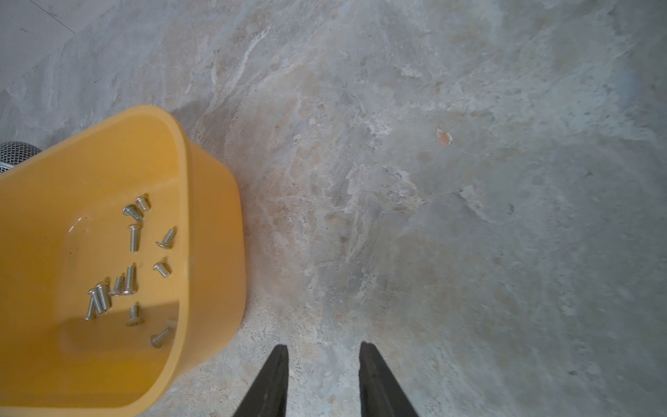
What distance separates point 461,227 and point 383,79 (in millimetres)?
111

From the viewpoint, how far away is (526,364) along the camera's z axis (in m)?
0.12

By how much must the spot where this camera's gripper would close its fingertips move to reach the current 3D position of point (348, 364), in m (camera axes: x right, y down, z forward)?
(0.016, 0.033, 0.052)

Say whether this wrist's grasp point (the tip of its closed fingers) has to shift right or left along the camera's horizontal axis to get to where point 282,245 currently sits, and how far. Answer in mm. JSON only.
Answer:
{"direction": "left", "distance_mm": 31}

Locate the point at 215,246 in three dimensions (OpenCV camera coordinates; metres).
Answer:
(-0.064, 0.014, 0.138)

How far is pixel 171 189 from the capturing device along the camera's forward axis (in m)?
0.22

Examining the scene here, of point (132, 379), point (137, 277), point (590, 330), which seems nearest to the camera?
point (590, 330)

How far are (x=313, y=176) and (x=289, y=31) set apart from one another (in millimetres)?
129

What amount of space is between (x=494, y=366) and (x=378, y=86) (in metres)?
0.18

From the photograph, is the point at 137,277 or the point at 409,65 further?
the point at 137,277

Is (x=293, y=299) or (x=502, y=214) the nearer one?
(x=502, y=214)

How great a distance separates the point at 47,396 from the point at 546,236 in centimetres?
31.8

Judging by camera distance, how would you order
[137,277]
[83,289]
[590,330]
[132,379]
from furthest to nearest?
1. [83,289]
2. [137,277]
3. [132,379]
4. [590,330]

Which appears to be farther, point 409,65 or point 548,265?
point 409,65

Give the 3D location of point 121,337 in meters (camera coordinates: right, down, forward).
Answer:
(-0.182, 0.098, 0.211)

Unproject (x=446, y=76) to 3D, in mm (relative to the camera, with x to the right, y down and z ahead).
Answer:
(81, -89, 155)

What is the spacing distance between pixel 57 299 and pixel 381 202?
33.8cm

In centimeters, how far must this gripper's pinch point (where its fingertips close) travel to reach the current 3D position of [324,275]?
6.8

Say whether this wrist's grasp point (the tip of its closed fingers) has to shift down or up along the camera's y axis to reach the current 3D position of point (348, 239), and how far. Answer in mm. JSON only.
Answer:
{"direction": "up", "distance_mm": 39}

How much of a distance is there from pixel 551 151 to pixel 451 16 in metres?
0.11

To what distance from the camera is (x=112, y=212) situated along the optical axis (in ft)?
0.78

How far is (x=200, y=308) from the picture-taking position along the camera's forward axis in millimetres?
118

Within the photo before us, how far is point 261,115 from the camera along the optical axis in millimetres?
201

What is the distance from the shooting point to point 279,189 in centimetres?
18.4

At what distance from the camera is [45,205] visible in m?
0.22

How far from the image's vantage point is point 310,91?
188 mm

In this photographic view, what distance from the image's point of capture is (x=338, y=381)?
0.15 meters
